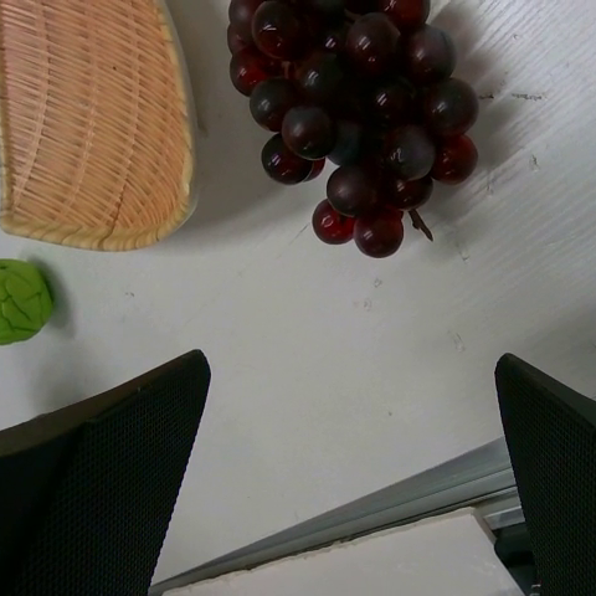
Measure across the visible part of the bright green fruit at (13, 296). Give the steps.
Real size ≈ 6.6 cm
Endpoints: (13, 260), (13, 342)
Apparent size = 342 - 260 = 82 px
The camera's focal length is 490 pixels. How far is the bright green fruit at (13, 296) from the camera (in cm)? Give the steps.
Depth = focal length · real size / apparent size = 490 · 6.6 / 82 = 39.4 cm
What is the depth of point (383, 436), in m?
0.30
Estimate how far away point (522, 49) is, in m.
0.19
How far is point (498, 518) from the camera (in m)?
0.28
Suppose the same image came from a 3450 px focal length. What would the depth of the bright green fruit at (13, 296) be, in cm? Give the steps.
Depth = focal length · real size / apparent size = 3450 · 6.6 / 82 = 277.7 cm
